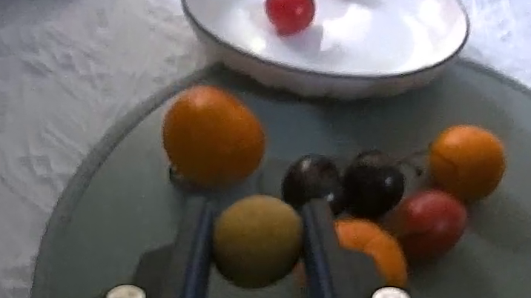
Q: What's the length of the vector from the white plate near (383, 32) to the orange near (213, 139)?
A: About 157 mm, straight-line.
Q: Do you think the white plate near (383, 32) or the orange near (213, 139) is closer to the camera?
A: The orange is the nearer one.
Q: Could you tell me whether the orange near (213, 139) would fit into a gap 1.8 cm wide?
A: no
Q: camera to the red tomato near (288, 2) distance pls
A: About 256 mm from the camera.
